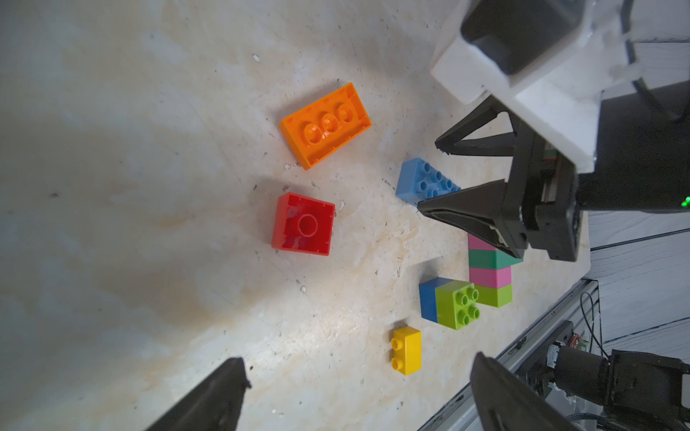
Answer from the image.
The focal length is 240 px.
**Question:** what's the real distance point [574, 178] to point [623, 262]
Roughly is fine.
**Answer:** 63 cm.

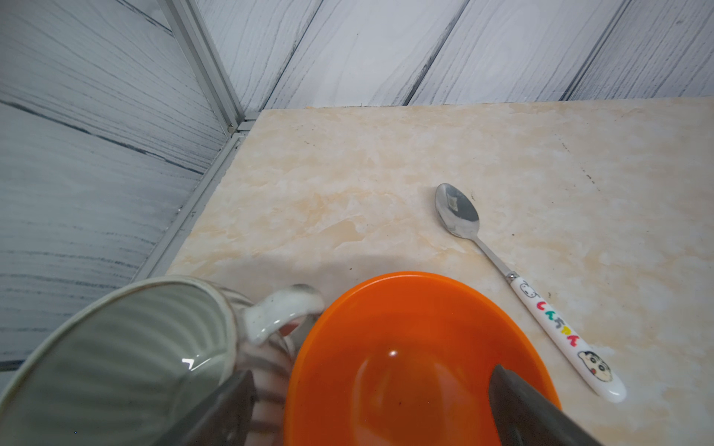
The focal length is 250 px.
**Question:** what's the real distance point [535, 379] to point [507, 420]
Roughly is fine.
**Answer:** 4 cm.

